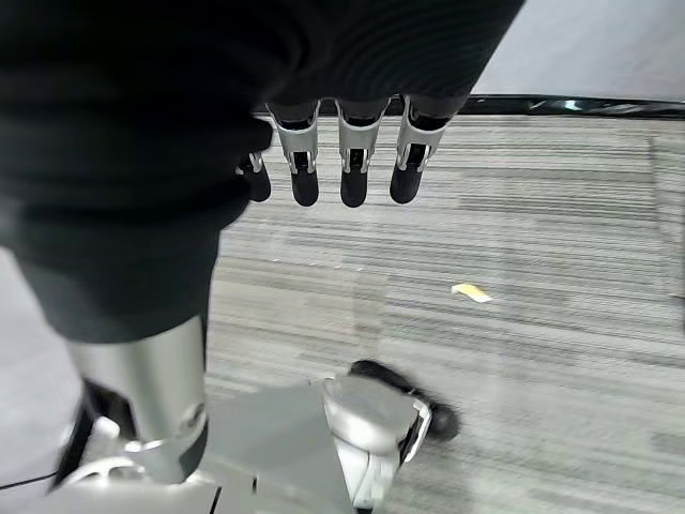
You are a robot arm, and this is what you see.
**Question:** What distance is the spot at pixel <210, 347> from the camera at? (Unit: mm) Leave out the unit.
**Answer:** 727

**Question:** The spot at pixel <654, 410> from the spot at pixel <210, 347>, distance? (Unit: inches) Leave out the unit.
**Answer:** 31.5

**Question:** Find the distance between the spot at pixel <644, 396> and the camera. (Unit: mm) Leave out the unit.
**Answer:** 542

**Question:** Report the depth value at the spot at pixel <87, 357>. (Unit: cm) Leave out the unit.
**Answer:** 6.4

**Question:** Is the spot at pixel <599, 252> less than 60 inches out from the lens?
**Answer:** yep

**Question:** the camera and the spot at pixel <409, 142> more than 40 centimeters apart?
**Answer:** nope

